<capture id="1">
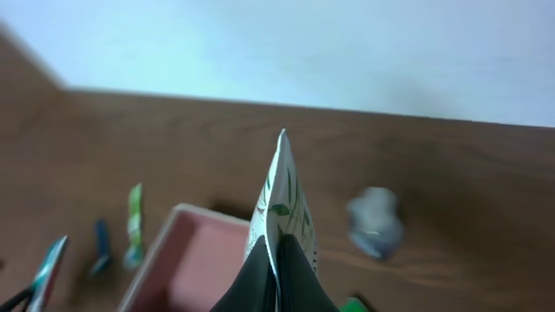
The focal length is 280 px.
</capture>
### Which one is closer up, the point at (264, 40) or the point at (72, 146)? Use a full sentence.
For the point at (264, 40) versus the point at (72, 146), closer to the camera is the point at (264, 40).

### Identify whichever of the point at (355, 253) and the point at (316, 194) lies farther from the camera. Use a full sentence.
Looking at the point at (355, 253) and the point at (316, 194), the one further back is the point at (316, 194).

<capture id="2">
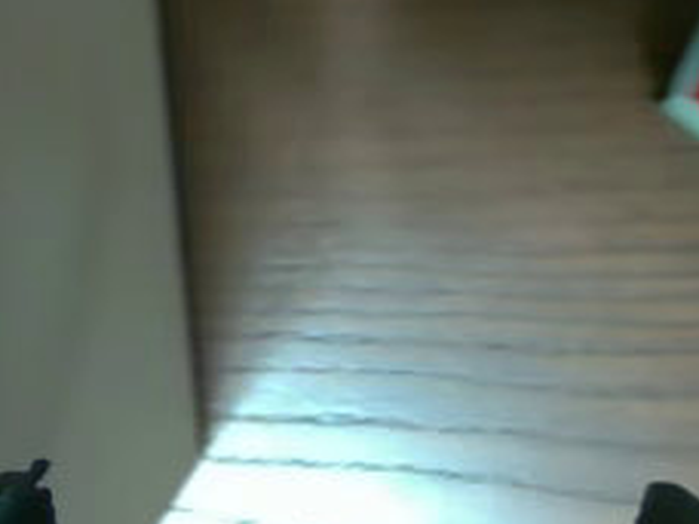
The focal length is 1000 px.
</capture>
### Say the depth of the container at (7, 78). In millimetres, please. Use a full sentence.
From the viewpoint of this photo, the container at (7, 78) is 117 mm away.

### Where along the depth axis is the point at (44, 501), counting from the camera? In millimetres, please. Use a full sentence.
The picture puts the point at (44, 501) at a depth of 95 mm.

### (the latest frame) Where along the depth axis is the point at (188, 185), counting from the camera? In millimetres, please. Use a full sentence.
In camera coordinates, the point at (188, 185) has a depth of 180 mm.

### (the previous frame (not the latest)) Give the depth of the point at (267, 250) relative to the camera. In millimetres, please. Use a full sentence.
The distance from the camera to the point at (267, 250) is 78 mm.

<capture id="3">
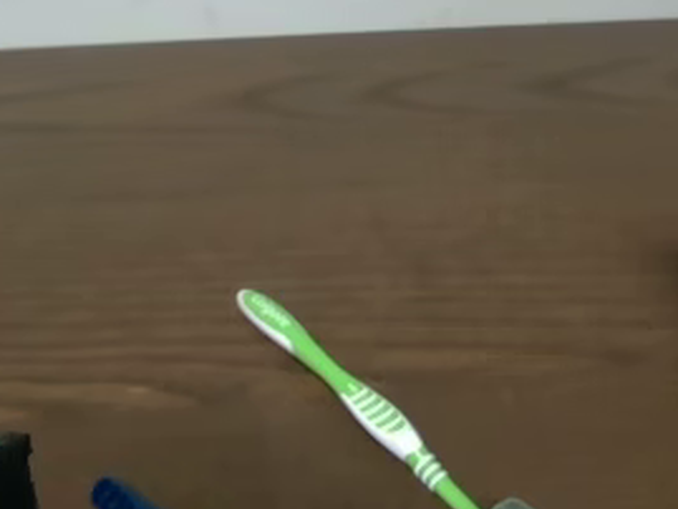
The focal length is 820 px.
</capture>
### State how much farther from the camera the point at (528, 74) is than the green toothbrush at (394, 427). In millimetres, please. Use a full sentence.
The range offset of the point at (528, 74) beyond the green toothbrush at (394, 427) is 238 mm.

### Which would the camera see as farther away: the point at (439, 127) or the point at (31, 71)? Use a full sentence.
Of the point at (439, 127) and the point at (31, 71), the more distant from the viewpoint is the point at (31, 71).

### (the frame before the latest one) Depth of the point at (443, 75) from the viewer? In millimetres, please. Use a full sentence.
The estimated depth of the point at (443, 75) from the camera is 172 mm.

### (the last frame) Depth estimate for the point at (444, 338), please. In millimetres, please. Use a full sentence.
The point at (444, 338) sits 346 mm from the camera.

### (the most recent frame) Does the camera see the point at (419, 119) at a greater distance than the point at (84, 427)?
yes

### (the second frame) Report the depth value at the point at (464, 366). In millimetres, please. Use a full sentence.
In camera coordinates, the point at (464, 366) has a depth of 181 mm.

